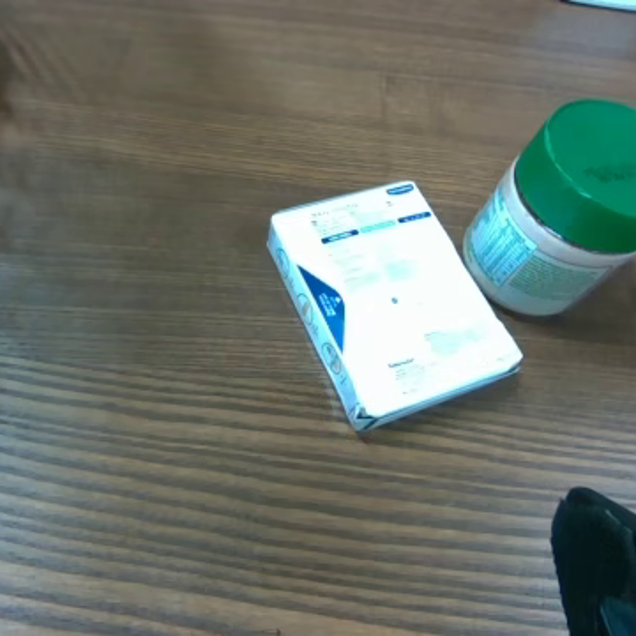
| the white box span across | 81 millimetres |
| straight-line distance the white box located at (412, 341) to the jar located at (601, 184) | 97 millimetres |
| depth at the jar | 226 millimetres |
